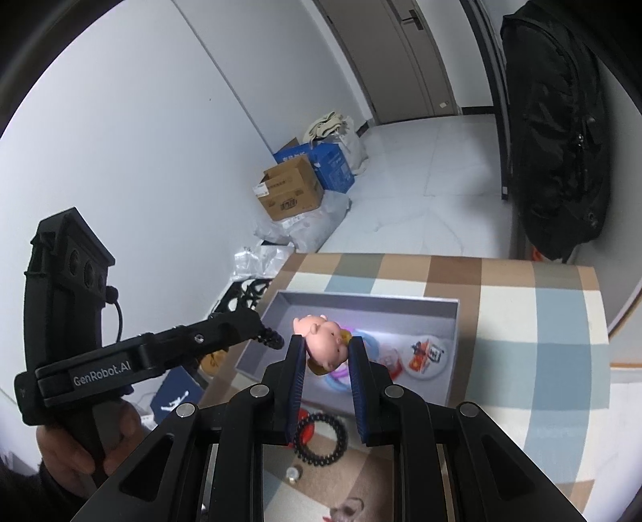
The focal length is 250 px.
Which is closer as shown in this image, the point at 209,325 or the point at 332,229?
the point at 209,325

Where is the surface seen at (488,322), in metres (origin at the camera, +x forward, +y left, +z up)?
(0.201, -0.156, -0.042)

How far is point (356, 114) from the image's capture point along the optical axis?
2.01 meters

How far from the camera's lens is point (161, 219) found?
822 mm

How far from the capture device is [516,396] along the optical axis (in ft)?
0.47

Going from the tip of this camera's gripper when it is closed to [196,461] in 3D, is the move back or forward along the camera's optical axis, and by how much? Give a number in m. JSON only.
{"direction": "back", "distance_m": 0.079}

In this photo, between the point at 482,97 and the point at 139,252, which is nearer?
the point at 139,252

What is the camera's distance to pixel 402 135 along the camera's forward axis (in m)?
1.74

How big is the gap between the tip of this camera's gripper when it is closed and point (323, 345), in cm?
1.8

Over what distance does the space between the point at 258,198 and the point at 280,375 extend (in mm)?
1162

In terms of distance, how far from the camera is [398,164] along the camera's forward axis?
1.40m

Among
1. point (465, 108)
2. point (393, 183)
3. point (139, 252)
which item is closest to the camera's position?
point (139, 252)

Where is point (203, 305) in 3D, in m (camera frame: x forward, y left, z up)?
(1.024, 0.565, -0.120)

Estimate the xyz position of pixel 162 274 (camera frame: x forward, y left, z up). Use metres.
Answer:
(0.850, 0.677, 0.019)

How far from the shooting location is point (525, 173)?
0.977 feet

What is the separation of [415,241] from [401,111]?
1853 millimetres

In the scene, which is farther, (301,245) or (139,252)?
(301,245)

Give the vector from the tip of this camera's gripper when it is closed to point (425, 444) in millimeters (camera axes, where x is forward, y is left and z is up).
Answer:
(-78, -25, -8)

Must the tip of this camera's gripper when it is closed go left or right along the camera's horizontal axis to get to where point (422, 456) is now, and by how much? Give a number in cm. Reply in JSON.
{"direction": "right", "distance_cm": 2.3}

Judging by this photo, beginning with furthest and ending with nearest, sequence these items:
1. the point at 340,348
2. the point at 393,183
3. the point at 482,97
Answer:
the point at 482,97
the point at 393,183
the point at 340,348

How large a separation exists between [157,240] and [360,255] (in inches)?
34.73

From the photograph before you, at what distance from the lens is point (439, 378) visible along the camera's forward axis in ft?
0.62

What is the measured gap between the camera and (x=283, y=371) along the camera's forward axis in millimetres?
89

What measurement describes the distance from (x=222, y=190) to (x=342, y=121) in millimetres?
810

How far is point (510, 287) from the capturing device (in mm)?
209

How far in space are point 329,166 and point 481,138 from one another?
3.628 ft

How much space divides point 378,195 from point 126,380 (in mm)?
1313
